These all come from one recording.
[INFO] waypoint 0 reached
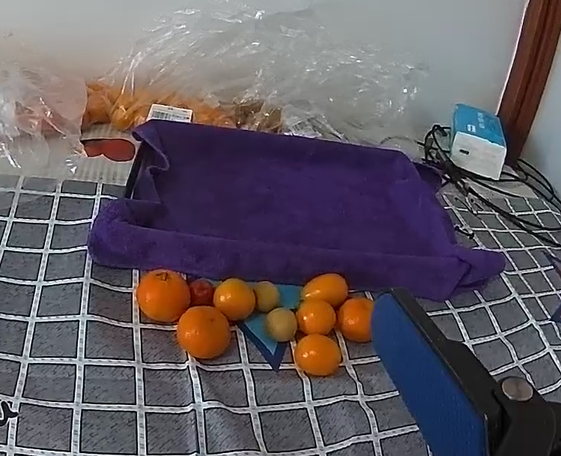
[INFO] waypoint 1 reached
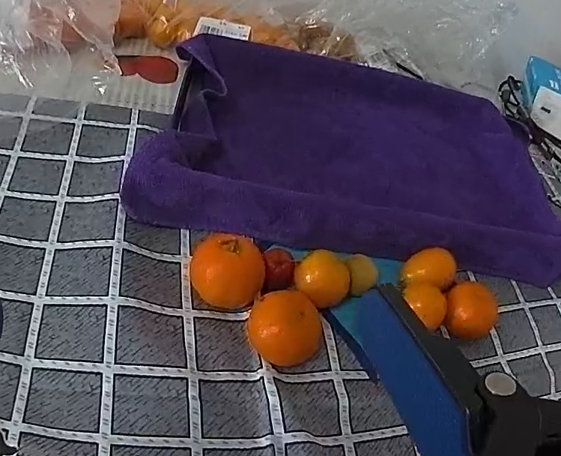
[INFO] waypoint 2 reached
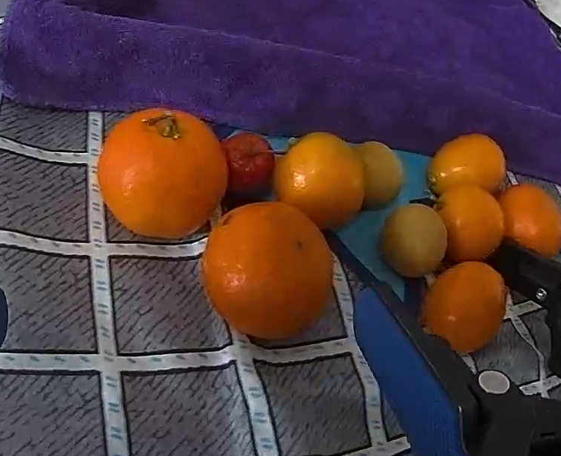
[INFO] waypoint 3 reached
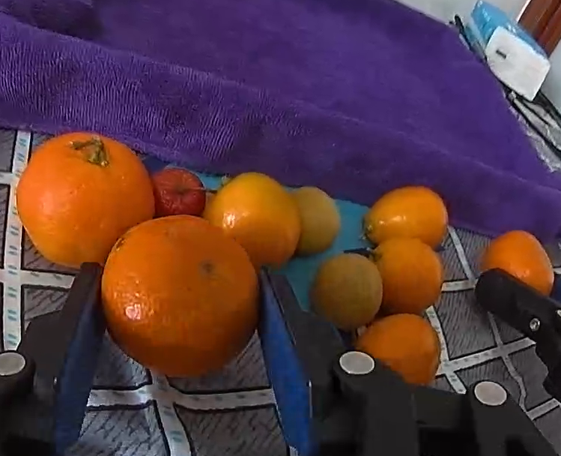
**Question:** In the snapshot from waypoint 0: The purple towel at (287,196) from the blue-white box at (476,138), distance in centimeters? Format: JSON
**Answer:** {"estimate_cm": 33.4}

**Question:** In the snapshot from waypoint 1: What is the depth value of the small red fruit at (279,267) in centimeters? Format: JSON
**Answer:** {"estimate_cm": 27.2}

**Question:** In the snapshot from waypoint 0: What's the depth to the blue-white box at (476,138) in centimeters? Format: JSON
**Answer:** {"estimate_cm": 64.8}

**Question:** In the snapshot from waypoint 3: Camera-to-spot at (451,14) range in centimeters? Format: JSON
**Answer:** {"estimate_cm": 58.9}

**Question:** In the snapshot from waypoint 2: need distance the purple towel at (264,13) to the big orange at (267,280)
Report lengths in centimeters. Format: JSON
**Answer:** {"estimate_cm": 17.1}

